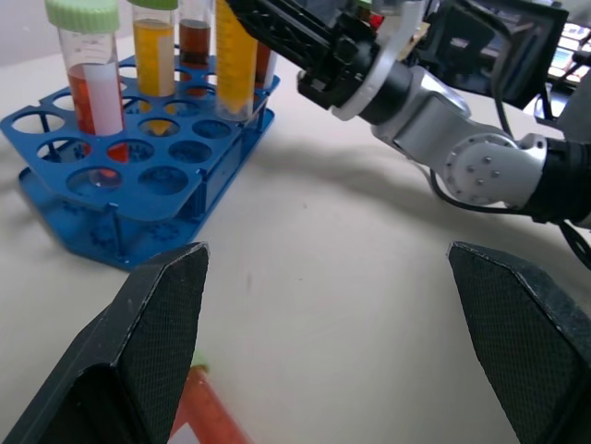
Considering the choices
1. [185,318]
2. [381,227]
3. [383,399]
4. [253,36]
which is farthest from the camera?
[381,227]

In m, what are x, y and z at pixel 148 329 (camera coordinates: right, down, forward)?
(-0.027, 0.020, 0.066)

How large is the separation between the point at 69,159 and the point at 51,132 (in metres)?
0.019

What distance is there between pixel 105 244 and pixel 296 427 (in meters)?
0.149

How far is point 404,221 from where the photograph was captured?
292 millimetres

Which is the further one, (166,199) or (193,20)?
(193,20)

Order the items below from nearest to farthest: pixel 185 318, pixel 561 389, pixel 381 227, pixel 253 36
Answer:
pixel 561 389 → pixel 185 318 → pixel 253 36 → pixel 381 227

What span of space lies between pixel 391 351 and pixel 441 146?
0.511 ft

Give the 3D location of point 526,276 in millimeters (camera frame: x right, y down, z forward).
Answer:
(46, 11, 72)

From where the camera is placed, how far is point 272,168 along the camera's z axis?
318mm

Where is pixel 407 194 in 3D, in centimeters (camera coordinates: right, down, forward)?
(9.9, -2.5, 32.2)

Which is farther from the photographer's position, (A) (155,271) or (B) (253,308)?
(B) (253,308)

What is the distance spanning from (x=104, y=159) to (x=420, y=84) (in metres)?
0.215

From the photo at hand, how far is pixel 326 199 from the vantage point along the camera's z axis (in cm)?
29.7

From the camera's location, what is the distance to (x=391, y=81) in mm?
253

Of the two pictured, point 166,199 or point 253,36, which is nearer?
point 166,199

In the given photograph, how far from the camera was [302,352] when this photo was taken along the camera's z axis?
190mm

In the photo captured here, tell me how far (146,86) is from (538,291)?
0.293 m

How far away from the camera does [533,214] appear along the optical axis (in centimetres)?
27.3

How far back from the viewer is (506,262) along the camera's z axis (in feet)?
0.253

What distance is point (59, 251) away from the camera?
0.213m

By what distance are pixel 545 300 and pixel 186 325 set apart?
74 mm

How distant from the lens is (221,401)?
15.4 cm
